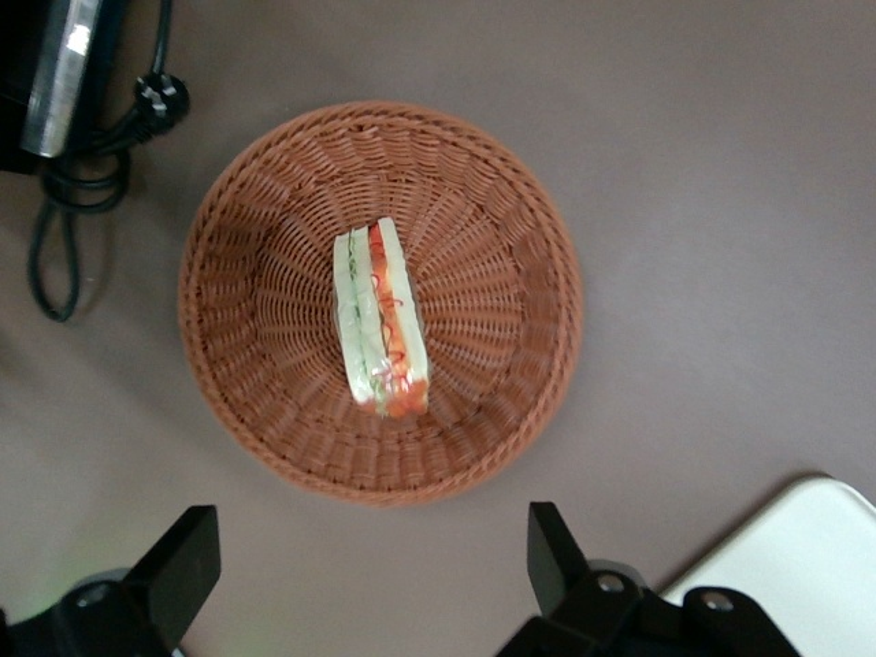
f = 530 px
Q1. I'm trying to figure out which is closer to the gripper's fingertips, the round reddish-brown wicker basket at (226, 205) or the sandwich. Which is it? Format: JSON
A1. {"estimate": "sandwich"}

Q2. If the robot picked up the round reddish-brown wicker basket at (226, 205), would it need to carry it left or right to reach the cream-beige tray at (808, 541)? Format: JSON
A2. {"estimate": "right"}

Q3. To head to the cream-beige tray at (808, 541), should the round reddish-brown wicker basket at (226, 205) move down or up in the image? Format: JSON
A3. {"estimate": "down"}

